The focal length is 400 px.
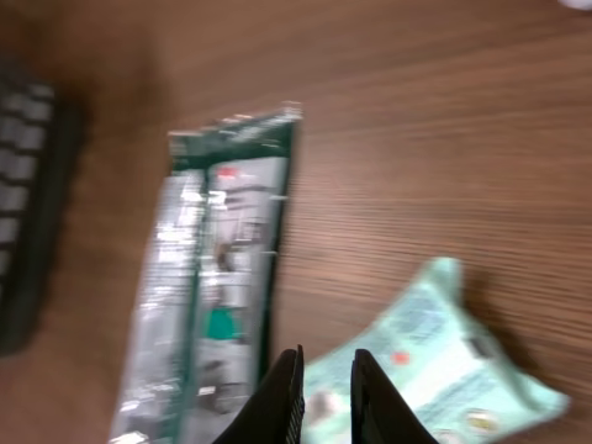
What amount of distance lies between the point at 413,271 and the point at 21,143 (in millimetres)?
465

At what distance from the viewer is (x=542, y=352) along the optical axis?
6.86 inches

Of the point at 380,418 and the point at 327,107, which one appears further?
the point at 327,107

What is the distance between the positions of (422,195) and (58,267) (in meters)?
0.430

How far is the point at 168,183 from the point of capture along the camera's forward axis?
0.368 metres

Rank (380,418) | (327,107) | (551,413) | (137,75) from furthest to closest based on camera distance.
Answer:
(137,75), (327,107), (551,413), (380,418)

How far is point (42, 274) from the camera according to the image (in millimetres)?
491

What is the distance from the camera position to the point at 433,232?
218 millimetres

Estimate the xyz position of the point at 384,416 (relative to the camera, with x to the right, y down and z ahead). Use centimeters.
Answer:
(1.4, 3.0, 6.1)

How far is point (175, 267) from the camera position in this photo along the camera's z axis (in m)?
0.328

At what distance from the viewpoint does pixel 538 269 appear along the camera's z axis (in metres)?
0.183

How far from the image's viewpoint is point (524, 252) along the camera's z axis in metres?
0.188

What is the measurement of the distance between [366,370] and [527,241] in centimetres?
15.0

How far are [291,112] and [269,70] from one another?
0.055m

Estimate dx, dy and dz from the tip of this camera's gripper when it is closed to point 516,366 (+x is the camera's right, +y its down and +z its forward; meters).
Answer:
(0.096, 0.033, 0.085)

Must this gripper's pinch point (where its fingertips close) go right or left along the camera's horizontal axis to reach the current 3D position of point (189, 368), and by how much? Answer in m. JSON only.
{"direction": "left", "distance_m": 0.083}

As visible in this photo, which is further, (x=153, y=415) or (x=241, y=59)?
(x=241, y=59)

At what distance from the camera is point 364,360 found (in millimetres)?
82

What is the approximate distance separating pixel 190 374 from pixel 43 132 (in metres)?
0.364

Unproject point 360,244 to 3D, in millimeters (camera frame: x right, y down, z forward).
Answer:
(40, 14, 245)

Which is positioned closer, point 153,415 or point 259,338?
point 259,338

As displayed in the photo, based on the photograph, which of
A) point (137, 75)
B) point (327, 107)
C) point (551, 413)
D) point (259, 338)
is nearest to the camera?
point (551, 413)

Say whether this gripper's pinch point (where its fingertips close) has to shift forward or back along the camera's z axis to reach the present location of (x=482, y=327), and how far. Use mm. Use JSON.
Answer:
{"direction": "forward", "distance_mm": 97}

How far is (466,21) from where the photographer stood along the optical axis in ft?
0.774

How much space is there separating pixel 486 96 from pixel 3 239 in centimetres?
49.9

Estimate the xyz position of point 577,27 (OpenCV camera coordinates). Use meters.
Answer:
(0.147, -0.102, 0.196)

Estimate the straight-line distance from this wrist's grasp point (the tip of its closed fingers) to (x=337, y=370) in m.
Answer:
0.143
